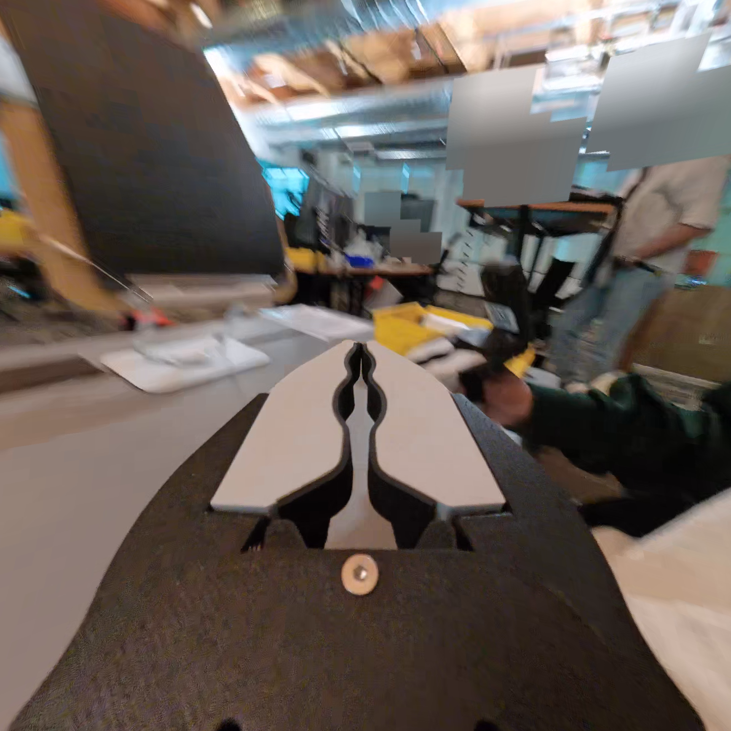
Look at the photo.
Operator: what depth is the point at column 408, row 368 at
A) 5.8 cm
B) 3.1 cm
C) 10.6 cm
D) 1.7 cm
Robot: C
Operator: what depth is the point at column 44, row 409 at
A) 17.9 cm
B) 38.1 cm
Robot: B
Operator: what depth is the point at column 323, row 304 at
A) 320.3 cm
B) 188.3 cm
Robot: A
